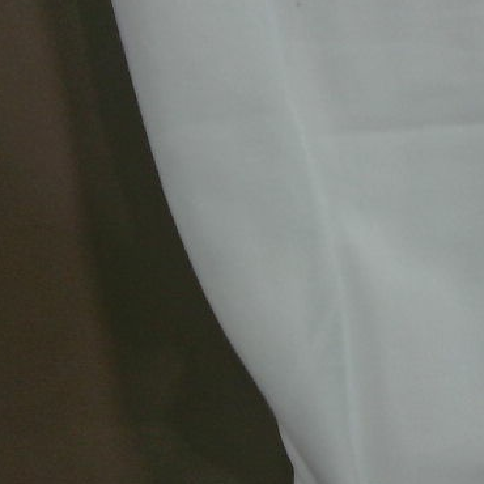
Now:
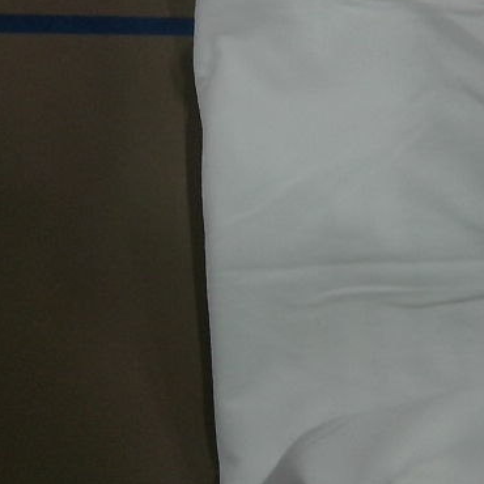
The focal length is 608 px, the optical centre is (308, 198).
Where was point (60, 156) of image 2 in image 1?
out of view
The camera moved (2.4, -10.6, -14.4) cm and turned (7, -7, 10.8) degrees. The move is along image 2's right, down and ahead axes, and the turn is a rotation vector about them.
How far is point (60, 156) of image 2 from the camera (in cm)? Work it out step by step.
Match in image 1: out of view, so can't triangulate
Depth by eye: about 30.2 cm
